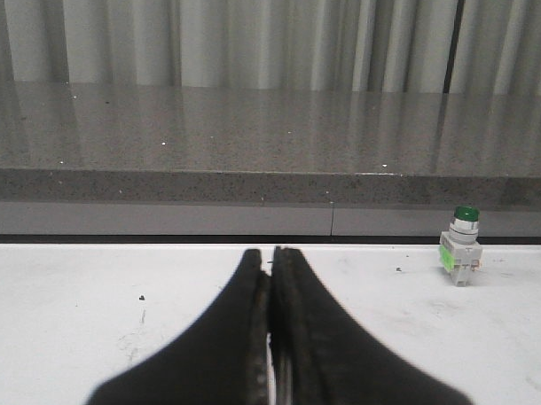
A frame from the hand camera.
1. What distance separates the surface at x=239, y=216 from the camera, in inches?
21.4 inches
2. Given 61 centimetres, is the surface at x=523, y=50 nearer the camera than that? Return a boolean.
false
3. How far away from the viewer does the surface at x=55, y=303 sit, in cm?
43.1 centimetres
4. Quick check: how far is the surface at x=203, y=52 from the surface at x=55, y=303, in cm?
77.7 centimetres
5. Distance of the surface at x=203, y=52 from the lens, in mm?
1053 millimetres
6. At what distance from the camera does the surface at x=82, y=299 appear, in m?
0.440 metres
